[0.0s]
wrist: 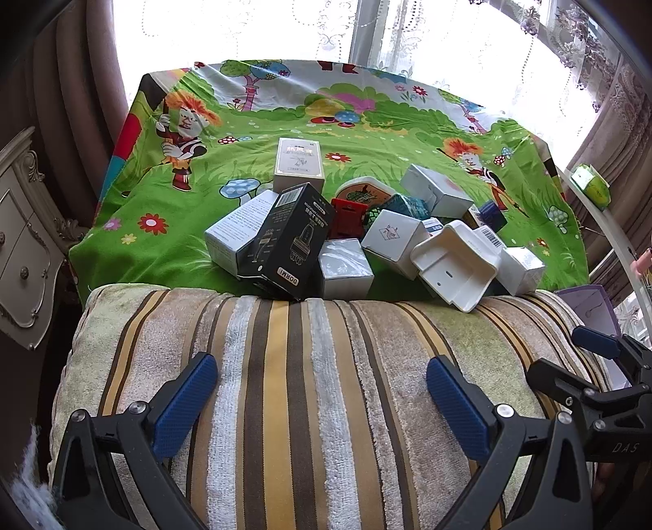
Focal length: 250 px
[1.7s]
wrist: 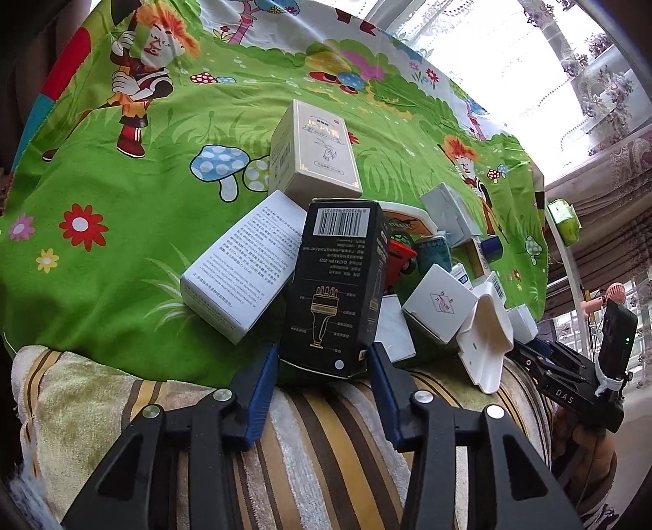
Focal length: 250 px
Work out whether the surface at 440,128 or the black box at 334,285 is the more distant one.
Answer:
surface at 440,128
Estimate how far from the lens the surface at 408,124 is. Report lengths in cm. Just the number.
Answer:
39.0
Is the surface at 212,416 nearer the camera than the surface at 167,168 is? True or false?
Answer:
True
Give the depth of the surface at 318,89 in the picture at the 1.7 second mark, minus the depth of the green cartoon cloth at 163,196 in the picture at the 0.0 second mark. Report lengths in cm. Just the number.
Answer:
6.8
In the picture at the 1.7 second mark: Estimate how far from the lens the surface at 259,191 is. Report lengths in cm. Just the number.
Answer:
18.4
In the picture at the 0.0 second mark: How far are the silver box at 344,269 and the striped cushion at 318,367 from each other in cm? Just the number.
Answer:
10.0
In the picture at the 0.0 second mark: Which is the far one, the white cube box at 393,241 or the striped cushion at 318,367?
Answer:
white cube box
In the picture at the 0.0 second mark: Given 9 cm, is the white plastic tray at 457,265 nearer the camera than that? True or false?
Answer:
False
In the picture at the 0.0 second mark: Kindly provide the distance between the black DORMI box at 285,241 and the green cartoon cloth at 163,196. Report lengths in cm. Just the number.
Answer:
18.9
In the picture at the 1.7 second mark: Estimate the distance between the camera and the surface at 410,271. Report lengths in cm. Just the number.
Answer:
17.6
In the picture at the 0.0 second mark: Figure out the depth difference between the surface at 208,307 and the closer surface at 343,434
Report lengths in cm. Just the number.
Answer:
5.6
